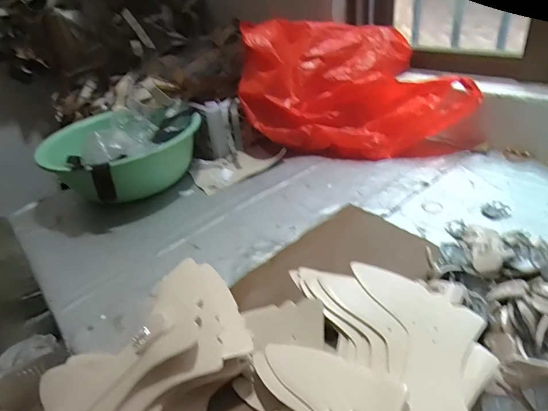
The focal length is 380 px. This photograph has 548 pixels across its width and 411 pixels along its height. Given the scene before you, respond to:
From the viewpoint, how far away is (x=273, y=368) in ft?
1.26

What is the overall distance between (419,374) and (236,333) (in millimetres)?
178

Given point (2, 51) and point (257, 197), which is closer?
point (257, 197)

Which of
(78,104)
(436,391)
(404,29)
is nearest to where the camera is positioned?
(436,391)

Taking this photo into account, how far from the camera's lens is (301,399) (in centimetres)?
35.1

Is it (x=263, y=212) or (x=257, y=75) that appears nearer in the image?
(x=263, y=212)

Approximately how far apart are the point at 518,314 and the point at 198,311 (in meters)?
0.32

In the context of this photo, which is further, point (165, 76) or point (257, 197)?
point (165, 76)

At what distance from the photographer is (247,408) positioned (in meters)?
0.38

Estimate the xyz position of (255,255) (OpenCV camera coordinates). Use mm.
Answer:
(-28, 76, 584)

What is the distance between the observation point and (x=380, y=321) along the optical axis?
39.7 cm

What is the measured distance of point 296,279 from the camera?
457 mm

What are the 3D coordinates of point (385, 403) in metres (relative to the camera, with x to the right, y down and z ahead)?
(0.095, 0.169, 0.327)

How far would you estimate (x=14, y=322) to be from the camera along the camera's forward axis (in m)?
1.19

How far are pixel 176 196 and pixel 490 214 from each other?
557 millimetres

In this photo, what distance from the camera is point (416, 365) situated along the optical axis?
1.173 feet

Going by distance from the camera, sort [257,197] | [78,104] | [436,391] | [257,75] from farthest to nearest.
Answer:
[78,104]
[257,75]
[257,197]
[436,391]

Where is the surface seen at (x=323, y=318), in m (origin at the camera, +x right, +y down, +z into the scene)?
(0.053, 0.121, 0.408)

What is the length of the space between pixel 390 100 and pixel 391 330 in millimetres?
565

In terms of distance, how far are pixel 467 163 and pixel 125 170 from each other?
24.84 inches

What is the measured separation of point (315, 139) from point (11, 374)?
1.03m

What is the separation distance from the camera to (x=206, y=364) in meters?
0.35

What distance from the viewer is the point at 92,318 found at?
507 mm
